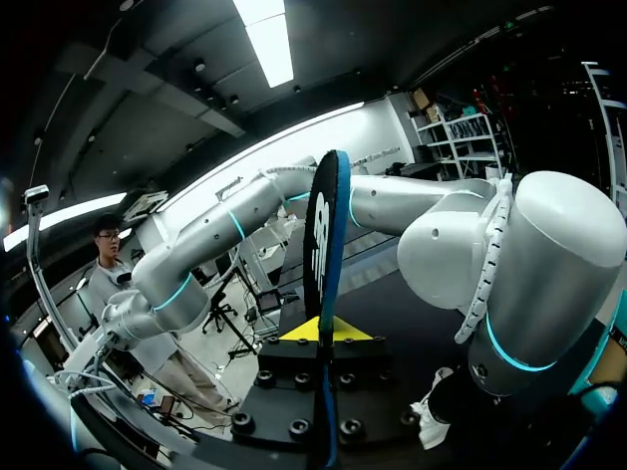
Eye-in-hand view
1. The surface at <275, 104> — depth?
The surface at <275, 104> sits about 164.6 in away.
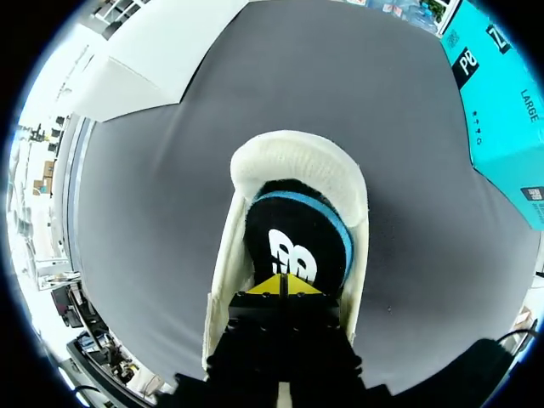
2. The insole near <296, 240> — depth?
The insole near <296, 240> sits about 3.2 in away.
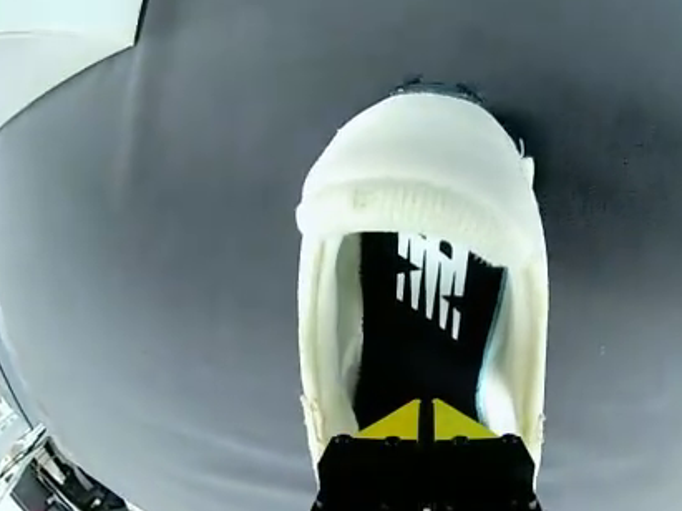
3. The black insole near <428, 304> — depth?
The black insole near <428, 304> sits about 5.5 in away.
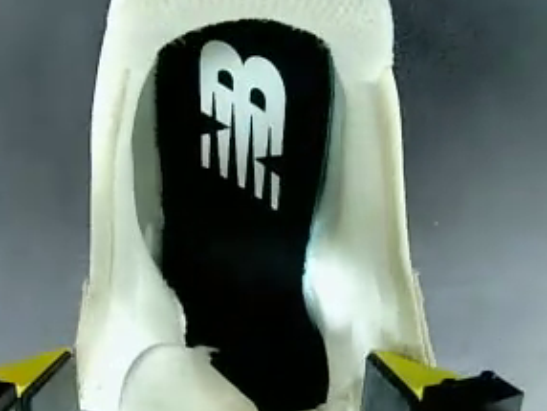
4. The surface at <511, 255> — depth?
The surface at <511, 255> sits about 9.1 in away.
